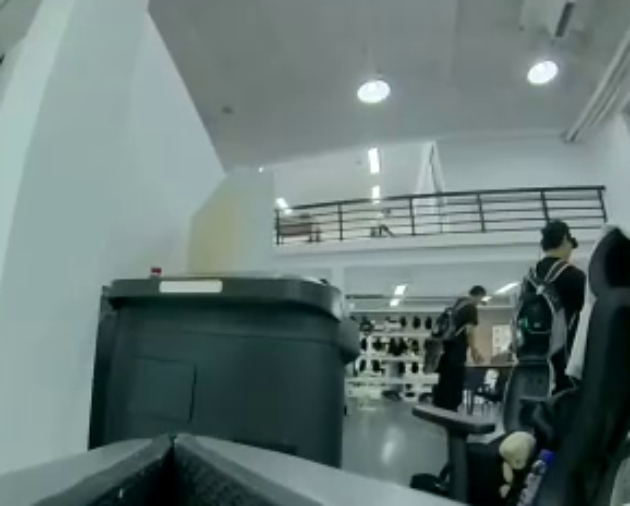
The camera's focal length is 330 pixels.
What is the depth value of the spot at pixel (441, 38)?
It's about 4.55 meters away.
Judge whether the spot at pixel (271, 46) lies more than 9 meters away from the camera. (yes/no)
No
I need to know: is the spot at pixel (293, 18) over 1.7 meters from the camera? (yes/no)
Yes
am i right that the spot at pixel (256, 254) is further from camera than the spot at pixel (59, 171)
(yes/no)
Yes
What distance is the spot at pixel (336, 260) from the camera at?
It's 6.19 meters away.
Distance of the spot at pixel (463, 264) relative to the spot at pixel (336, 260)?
I get 2.15 meters.
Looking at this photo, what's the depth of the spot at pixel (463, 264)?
Somewhere near 5.88 meters.
